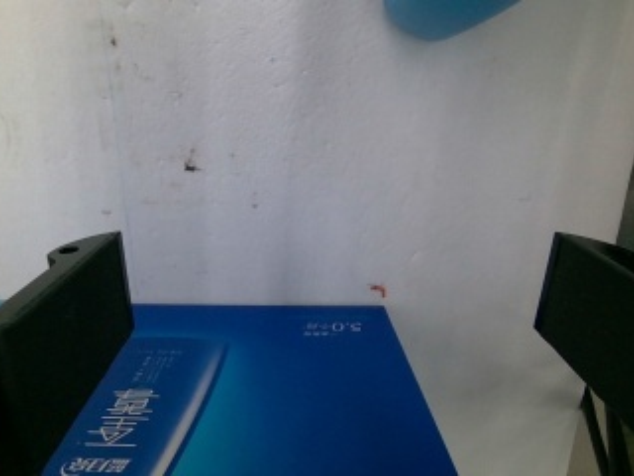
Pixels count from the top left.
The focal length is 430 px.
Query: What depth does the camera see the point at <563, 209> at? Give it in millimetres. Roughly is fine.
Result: 262
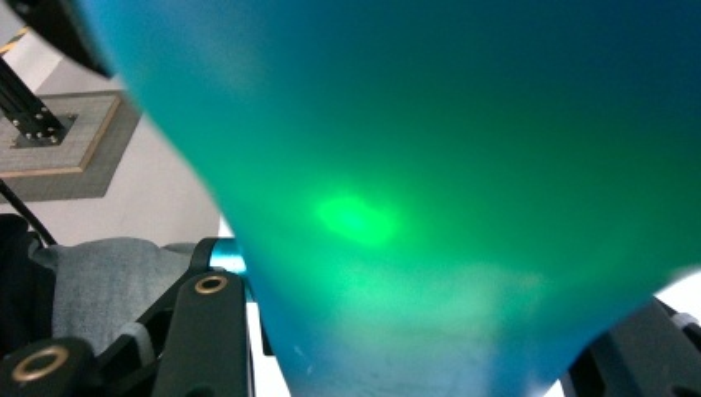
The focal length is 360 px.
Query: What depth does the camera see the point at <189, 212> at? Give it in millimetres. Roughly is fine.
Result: 1033
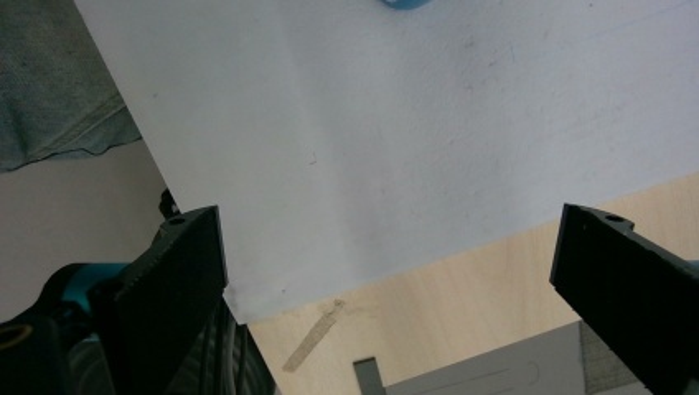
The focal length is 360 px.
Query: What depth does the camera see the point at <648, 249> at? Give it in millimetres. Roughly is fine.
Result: 70
